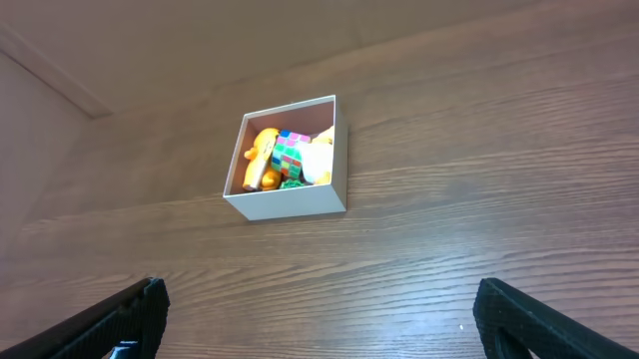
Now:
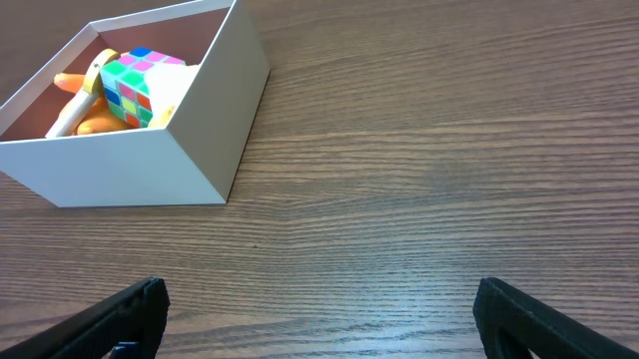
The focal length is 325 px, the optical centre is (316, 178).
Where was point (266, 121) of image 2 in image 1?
[354, 163]
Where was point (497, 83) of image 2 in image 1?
[481, 133]
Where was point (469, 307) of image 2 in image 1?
[469, 247]
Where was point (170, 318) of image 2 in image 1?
[335, 266]
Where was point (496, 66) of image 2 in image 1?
[480, 122]
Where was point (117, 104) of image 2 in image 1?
[277, 163]
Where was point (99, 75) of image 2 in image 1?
[272, 152]
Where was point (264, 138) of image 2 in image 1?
[356, 173]
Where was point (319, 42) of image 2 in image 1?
[374, 106]
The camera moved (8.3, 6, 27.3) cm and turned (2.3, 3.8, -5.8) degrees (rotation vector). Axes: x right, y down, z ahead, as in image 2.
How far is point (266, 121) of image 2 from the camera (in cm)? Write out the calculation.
Same point in image 1: (354, 163)
Lens distortion: small
Corrected for the turn = (354, 163) rotated by (-2.3, -3.8, 5.8) degrees = (333, 179)
Shift in x = 333 - 266 = 67 px
Pixels from centre = 333 - 316 = 17 px
Depth = (focal length * move right - pixels from centre * move ahead) / shift = (325 * 8.3 - 17 * 27.3) / 67 = (2697.5 - 464.1) / 67 = 2233.4 / 67 = 33.3 cm
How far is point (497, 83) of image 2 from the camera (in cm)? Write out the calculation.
Same point in image 1: (481, 133)
Lens distortion: small
Corrected for the turn = (481, 133) rotated by (-2.3, -3.8, 5.8) degrees = (457, 163)
Shift in y = 163 - 83 = 80 px
Pixels from centre = 163 - 178 = -15 px
Depth = (focal length * move down - pixels from centre * move ahead) / shift = (325 * 6 - (-15) * 27.3) / 80 = (1950 - (-409.5)) / 80 = 2359.5 / 80 = 29.5 cm
